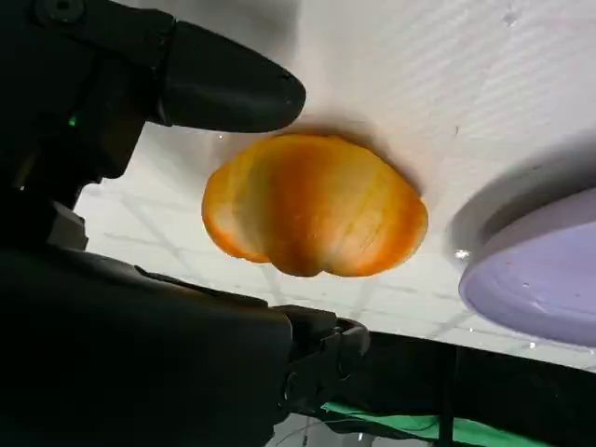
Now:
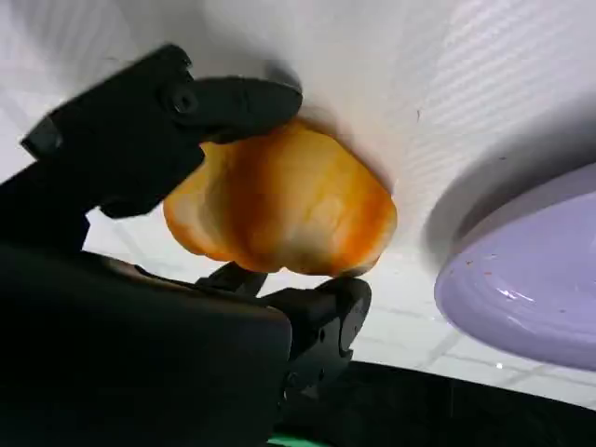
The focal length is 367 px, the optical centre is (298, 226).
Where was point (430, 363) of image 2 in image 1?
[442, 334]
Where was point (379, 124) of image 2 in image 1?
[416, 136]
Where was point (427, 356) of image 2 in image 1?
[440, 328]
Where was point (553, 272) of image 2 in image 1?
[572, 263]
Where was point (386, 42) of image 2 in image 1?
[431, 66]
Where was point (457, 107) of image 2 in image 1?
[495, 124]
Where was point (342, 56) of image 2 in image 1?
[385, 77]
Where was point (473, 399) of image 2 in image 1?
[478, 361]
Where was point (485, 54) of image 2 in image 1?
[529, 79]
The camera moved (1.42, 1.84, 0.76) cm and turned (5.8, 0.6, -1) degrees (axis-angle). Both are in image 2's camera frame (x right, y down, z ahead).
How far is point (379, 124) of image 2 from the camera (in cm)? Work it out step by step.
In image 1: (416, 136)
Lens distortion: small
Without the rotation = (416, 136) rotated by (-5.8, -0.6, 1) degrees = (411, 177)
Parallax in y = 177 - 124 = 53 px
Pixels from centre = 177 - 226 = -49 px
Depth = (focal length × move down - pixels from centre × move ahead) / parallax = (367 × 1.84 - (-49) × 0.76) / 53 = (675.28 - (-37.24)) / 53 = 712.52 / 53 = 13.4 cm
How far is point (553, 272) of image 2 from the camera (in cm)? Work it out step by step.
In image 1: (572, 263)
Lens distortion: small
Without the rotation = (572, 263) rotated by (-5.8, -0.6, 1) degrees = (569, 305)
Parallax in y = 305 - 272 = 33 px
Pixels from centre = 305 - 226 = 79 px
Depth = (focal length × move down - pixels from centre × move ahead) / parallax = (367 × 1.84 - 79 × 0.76) / 33 = (675.28 - 60.04) / 33 = 615.24 / 33 = 18.6 cm
